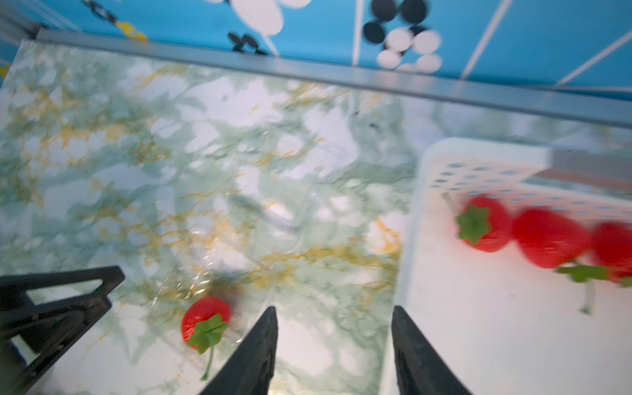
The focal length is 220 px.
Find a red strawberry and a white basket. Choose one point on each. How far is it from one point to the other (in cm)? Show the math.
Red strawberry: pixel (484, 221), depth: about 17.0 cm
White basket: pixel (492, 309), depth: about 17.9 cm
Offset in the image plane: about 6.9 cm
Depth offset = 17.9 - 17.0 = 0.9 cm
Straight-line distance = sqrt(offset in the image plane^2 + depth offset^2) = sqrt(6.9^2 + 0.9^2) = 7.0 cm
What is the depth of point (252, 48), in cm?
27.7
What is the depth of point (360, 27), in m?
0.22
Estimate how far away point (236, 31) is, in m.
0.26
